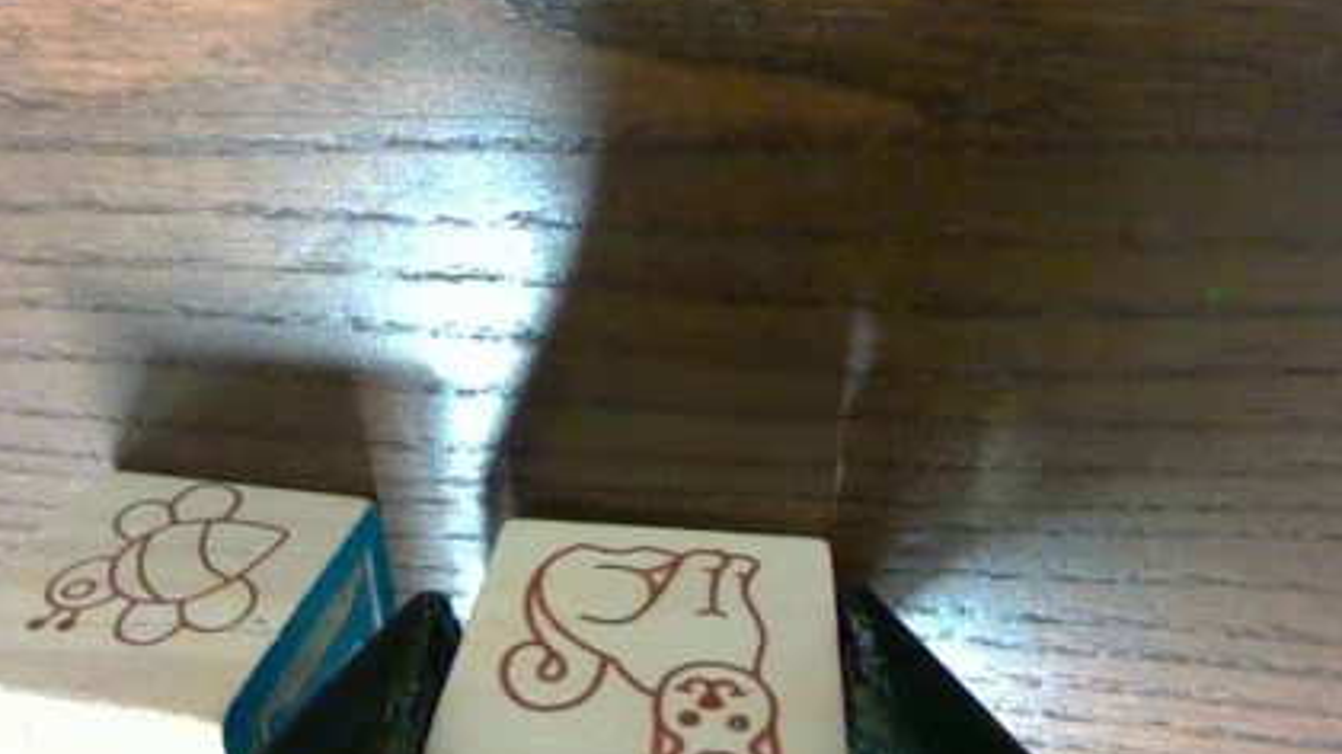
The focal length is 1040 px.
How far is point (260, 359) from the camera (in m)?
0.10
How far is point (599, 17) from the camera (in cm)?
7.9
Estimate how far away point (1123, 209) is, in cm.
7.8
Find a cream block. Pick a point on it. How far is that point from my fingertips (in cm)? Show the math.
Where the fingertips would meet: pixel (621, 676), depth ≈ 9.5 cm
Cream block: pixel (637, 746), depth ≈ 7.3 cm
Forward = object depth - fingertip depth = 7.3 - 9.5 = -2.2 cm
Right of the fingertips ≈ 0.1 cm
Down from the fingertips ≈ -0.3 cm
Total distance = √(forward² + right² + down²) = √((-2.2)² + 0.1² + (-0.3)²) = 2.2 cm
